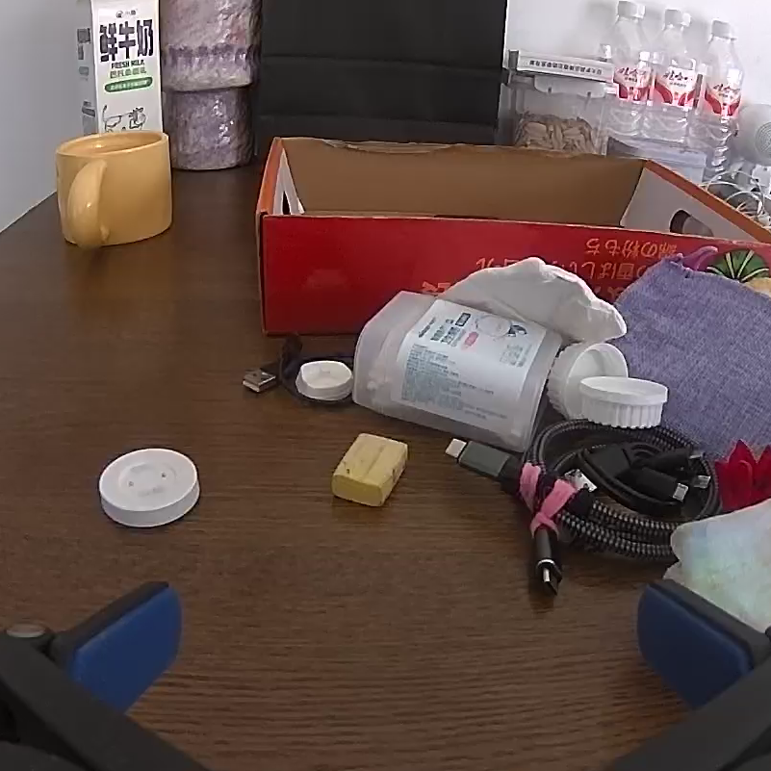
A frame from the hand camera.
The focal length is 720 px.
1. Compared with panning left, does panning the camera right carry less or more chance of the yellow mug blocking the middle of the view?
less
2. After a left-right mirror of this image, would the yellow mug sit in the right or left half?
right
3. To push the milk carton @ (117, 47) out of the shot without it ever being centred, should the camera turn left or right?
right
4. Sorting objects by depth in ascending order, with depth measured from the camera, which comes last, the yellow eraser or the yellow mug?
the yellow mug
